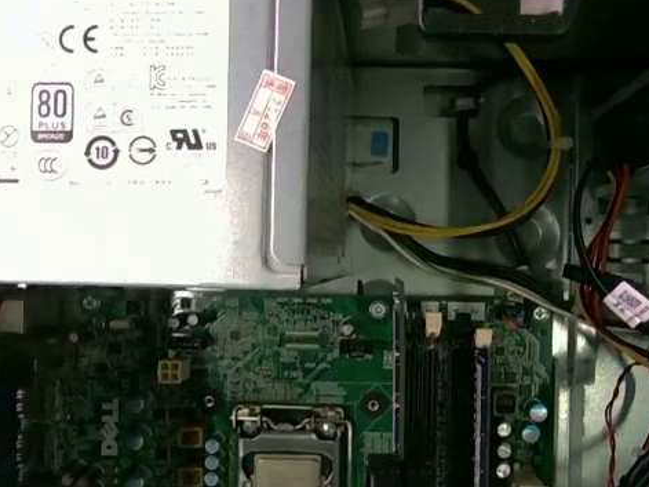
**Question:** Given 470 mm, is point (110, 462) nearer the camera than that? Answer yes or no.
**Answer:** Yes.

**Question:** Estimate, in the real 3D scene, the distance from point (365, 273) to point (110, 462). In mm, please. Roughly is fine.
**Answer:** 146

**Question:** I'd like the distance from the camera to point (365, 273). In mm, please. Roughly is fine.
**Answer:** 256

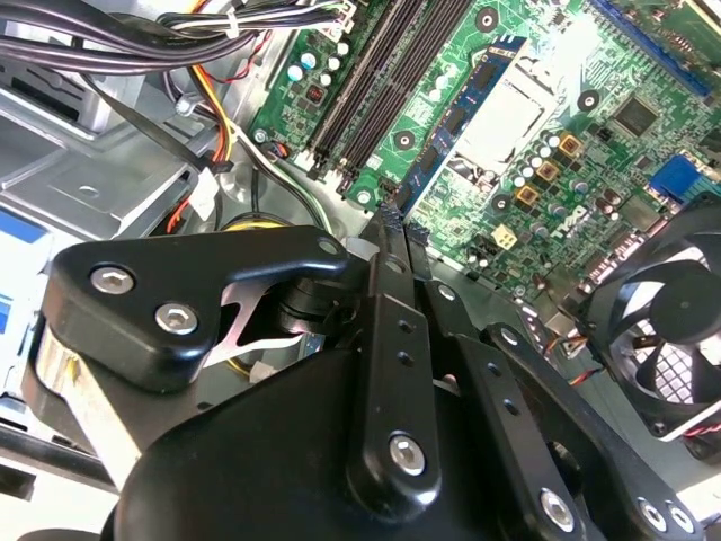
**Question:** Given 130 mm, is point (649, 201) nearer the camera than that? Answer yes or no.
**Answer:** No.

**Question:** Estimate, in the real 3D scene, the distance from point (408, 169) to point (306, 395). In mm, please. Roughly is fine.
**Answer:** 211

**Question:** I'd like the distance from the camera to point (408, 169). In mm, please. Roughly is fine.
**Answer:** 265

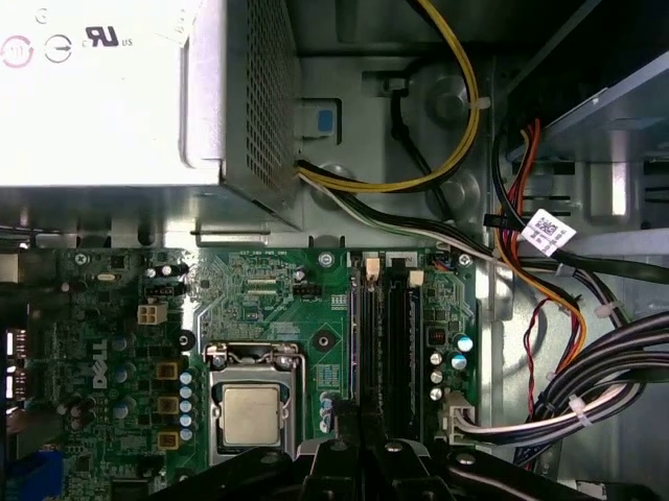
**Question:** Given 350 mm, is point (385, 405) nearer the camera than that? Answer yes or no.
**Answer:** Yes.

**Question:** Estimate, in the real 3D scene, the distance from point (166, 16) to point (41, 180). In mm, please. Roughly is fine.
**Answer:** 40

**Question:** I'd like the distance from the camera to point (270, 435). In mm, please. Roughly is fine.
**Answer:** 214

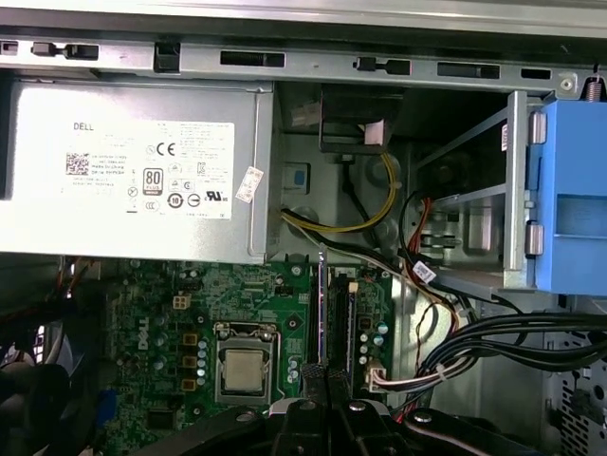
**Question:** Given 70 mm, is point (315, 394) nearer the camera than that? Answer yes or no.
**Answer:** No.

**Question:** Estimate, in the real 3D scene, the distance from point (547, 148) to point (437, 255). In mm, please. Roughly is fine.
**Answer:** 163

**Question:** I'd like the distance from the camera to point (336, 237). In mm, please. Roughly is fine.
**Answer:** 312

